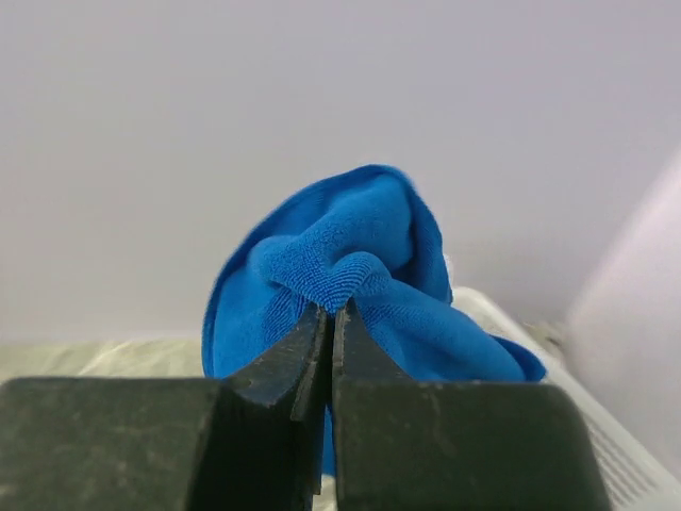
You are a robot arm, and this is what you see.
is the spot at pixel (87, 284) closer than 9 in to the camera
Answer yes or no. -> no
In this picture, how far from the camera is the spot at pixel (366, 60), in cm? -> around 33 cm
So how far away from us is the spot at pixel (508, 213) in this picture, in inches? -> around 18 in
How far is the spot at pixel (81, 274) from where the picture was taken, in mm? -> around 547 mm
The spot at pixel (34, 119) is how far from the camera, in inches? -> around 15 in
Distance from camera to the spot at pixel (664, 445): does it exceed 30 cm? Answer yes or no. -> yes
